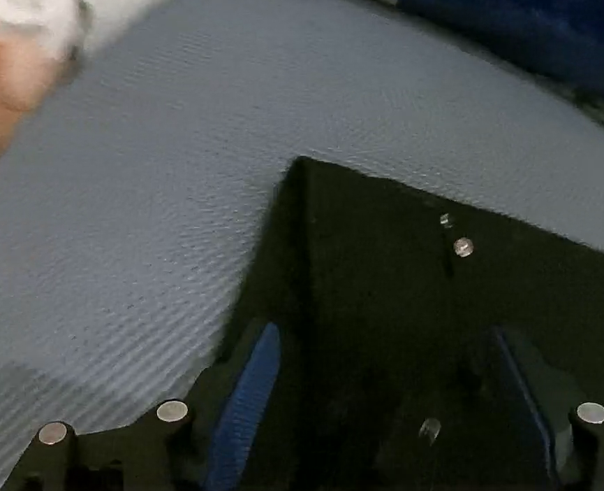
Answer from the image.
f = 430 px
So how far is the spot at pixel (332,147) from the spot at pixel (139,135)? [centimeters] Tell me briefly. 10.7 cm
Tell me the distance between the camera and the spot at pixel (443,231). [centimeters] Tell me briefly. Its depth is about 21.1 cm.
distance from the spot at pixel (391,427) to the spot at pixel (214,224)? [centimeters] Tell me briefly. roughly 11.7 cm
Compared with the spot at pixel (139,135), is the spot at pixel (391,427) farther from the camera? no
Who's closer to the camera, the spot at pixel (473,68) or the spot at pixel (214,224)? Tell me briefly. I'd say the spot at pixel (214,224).
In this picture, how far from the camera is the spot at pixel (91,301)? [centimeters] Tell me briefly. About 16.6 cm from the camera.
